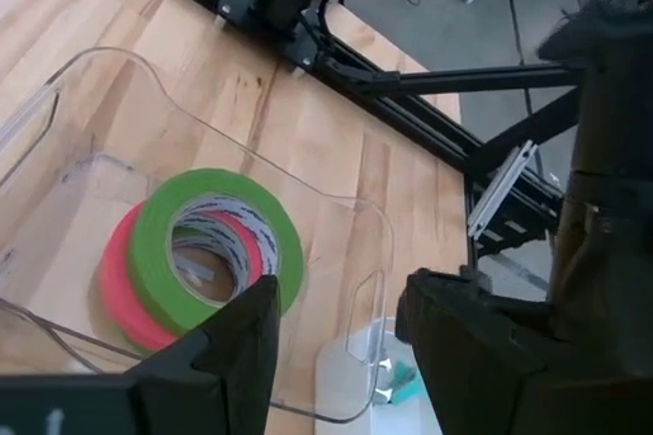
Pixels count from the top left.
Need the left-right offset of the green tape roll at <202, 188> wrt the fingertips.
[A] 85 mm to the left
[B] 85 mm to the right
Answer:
A
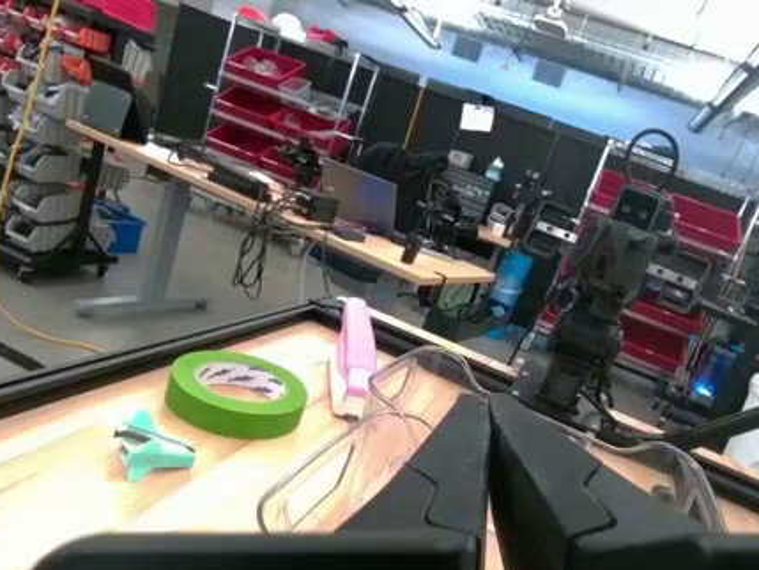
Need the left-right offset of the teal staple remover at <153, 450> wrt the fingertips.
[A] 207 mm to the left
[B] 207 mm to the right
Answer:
A
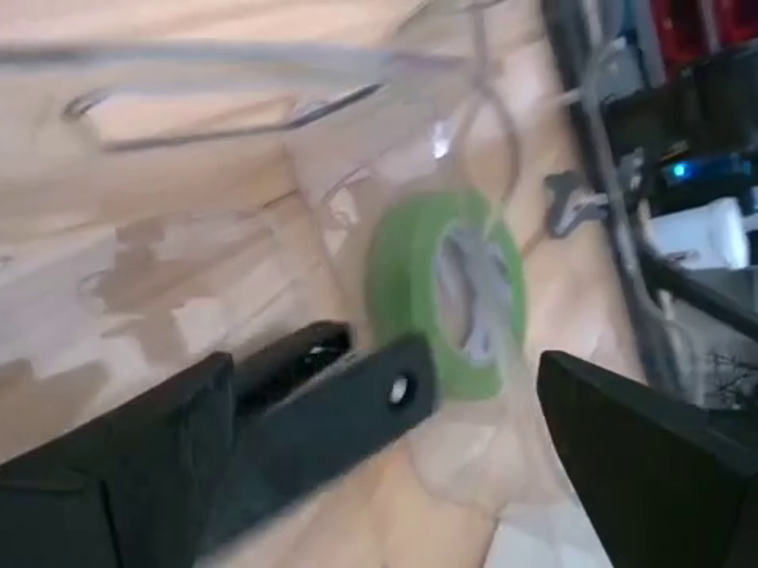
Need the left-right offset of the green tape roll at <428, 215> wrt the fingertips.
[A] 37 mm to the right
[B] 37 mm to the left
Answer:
A
